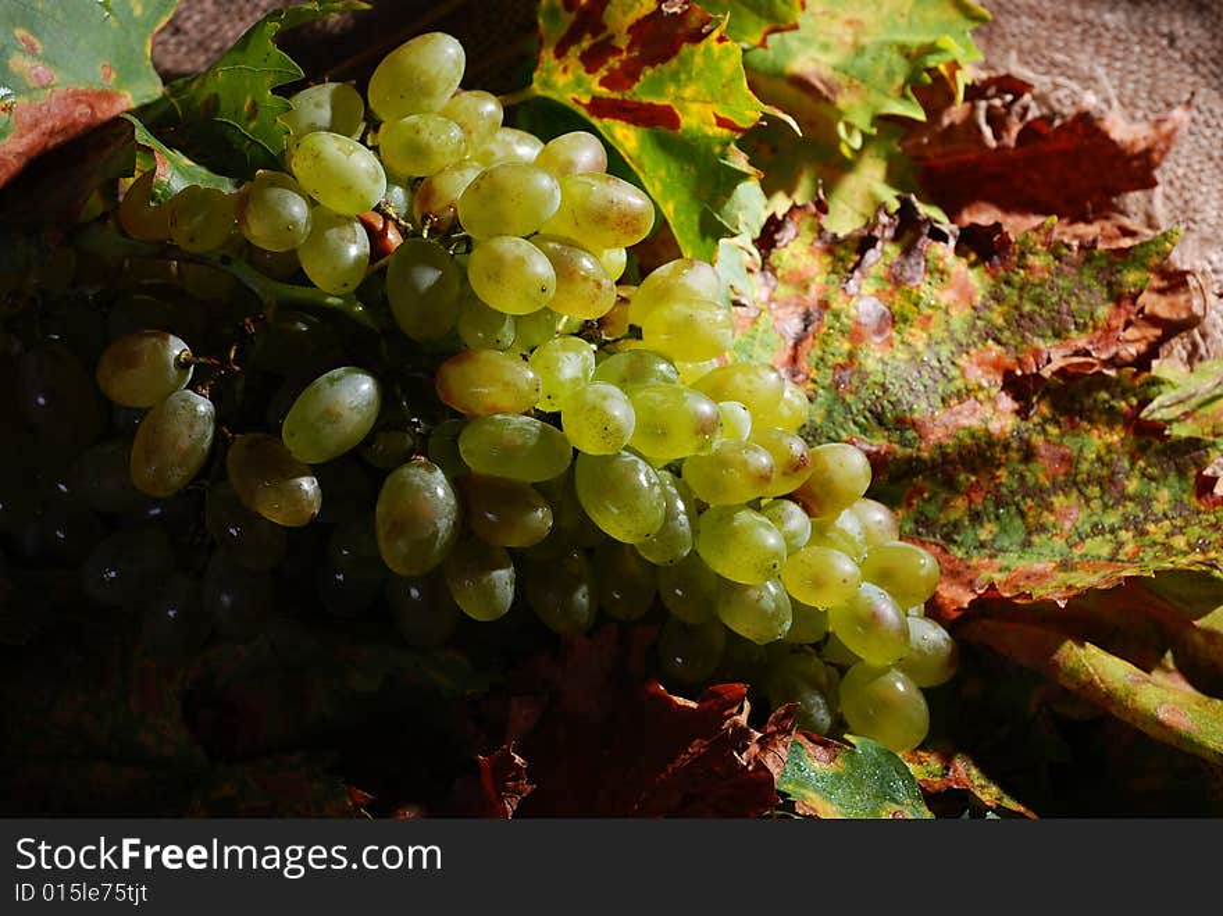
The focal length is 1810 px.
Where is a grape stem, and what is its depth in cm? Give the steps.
Position in the image: (227, 264)
Edges: (79, 231), (377, 323)
Apparent span = √((377 - 79)² + (323 - 231)²) = 312 px
Actual span ≈ 5.7 cm
Depth = focal length × actual span / apparent span = 1810 × 5.7 / 312 = 33.1 cm
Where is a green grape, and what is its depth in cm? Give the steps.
Position in the image: (416, 517)
Edges: (412, 574), (421, 458)
Apparent span = √((421 - 412)² + (574 - 458)²) = 116 px
Actual span ≈ 2.1 cm
Depth = focal length × actual span / apparent span = 1810 × 2.1 / 116 = 32.8 cm
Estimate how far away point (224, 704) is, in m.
0.36
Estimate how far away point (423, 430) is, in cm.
33.3
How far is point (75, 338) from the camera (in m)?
0.34
